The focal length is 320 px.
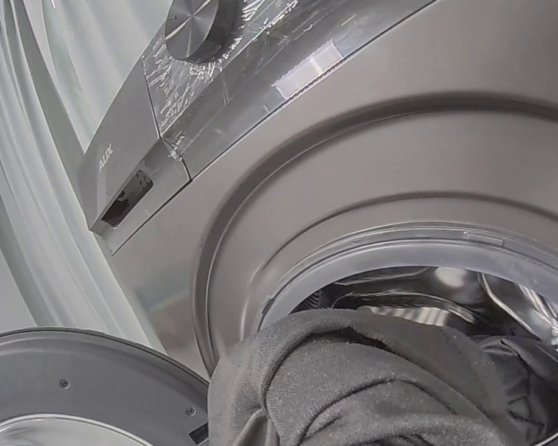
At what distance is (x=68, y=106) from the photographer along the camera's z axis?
3.979 ft

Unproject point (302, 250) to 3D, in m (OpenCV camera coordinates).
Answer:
(0.017, 0.019, 0.222)

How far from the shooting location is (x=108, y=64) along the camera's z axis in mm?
1091

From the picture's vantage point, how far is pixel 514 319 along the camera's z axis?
0.390 m

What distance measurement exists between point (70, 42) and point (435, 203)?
1.667 meters

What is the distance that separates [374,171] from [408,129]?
3.0 centimetres

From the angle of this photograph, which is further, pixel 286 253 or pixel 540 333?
pixel 540 333

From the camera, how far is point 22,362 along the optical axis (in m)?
0.241

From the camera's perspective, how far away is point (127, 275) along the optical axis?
365 millimetres

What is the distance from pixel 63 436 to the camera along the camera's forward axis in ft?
0.789

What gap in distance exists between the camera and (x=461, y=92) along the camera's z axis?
0.431 feet

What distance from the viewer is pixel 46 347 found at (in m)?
0.255

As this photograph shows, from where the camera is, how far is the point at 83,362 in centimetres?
26.0

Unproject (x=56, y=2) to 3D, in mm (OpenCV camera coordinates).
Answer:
(-1098, -1112, 1195)

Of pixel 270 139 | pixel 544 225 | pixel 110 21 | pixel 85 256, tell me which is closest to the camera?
pixel 544 225

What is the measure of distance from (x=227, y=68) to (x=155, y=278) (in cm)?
23.4

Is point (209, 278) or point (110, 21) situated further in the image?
point (110, 21)

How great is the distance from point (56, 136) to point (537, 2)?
5.195 ft

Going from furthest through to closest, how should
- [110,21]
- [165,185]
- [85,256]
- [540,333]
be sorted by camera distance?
[85,256]
[110,21]
[540,333]
[165,185]

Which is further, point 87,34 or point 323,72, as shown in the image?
point 87,34

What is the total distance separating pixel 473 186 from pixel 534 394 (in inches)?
11.83

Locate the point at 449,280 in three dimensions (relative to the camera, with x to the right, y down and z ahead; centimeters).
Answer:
(25.9, 8.5, 44.0)

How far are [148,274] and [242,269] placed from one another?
13.3 centimetres
